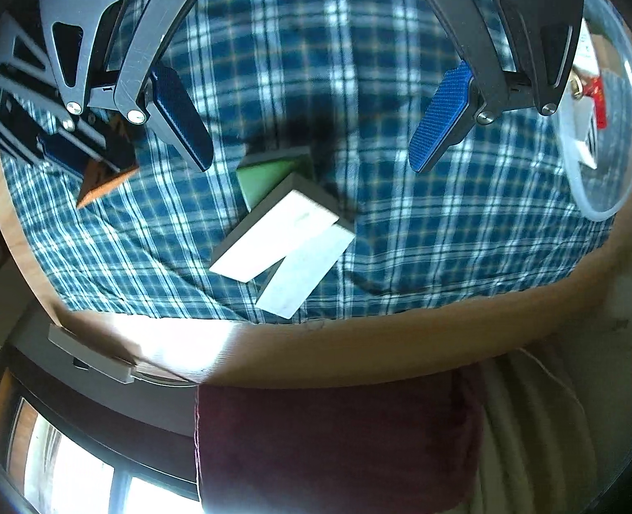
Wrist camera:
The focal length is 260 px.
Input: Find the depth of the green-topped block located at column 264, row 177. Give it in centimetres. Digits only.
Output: 12.0
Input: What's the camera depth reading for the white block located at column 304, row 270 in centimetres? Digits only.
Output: 16.5
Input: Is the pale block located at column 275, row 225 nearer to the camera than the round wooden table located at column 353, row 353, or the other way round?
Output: pale block
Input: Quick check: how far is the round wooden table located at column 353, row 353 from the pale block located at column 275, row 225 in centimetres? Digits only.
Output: 19.1
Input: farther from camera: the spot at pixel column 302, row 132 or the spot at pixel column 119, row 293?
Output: spot at pixel column 119, row 293
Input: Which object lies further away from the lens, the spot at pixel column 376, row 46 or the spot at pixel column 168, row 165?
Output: spot at pixel column 168, row 165
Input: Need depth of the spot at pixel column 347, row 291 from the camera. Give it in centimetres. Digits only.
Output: 19.1
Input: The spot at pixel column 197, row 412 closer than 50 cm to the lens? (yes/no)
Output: yes
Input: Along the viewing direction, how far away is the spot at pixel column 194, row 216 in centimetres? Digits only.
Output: 15.6
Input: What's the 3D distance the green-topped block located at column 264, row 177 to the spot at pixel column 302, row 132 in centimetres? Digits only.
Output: 3.3
